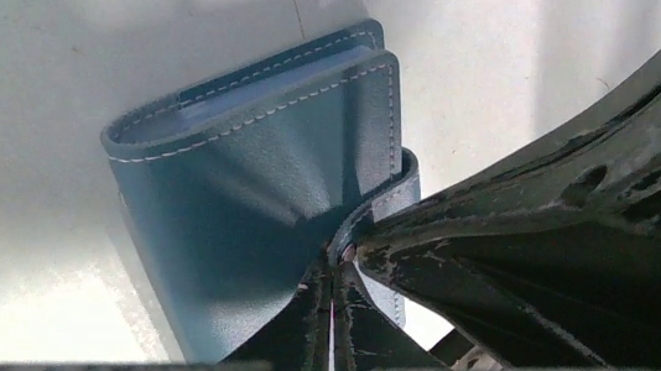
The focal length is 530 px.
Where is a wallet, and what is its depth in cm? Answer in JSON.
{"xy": [260, 162], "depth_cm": 12.1}
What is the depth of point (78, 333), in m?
0.129
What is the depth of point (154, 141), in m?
0.104
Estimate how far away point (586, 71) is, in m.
0.223
